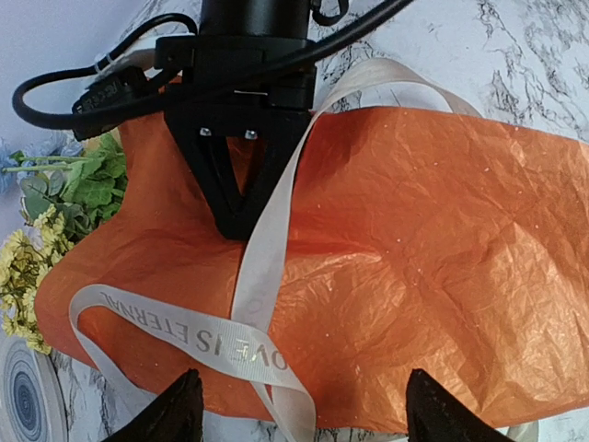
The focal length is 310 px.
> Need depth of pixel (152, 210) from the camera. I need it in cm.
That's 20.1 cm.
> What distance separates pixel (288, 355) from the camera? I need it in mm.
Looks like 150 mm.
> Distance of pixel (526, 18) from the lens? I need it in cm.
Depth: 18.4 cm.
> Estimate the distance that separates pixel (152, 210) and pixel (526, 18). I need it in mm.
The distance is about 355 mm.
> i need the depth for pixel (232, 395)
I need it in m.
About 0.149 m.
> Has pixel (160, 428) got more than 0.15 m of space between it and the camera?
No
